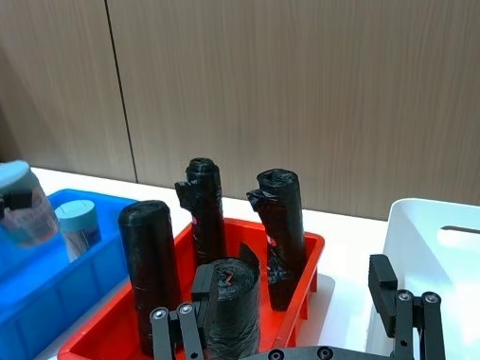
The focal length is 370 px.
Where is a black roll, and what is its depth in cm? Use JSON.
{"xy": [146, 228], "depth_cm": 32.5}
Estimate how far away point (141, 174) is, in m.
0.753
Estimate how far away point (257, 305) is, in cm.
25.6
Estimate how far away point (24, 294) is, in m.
0.464
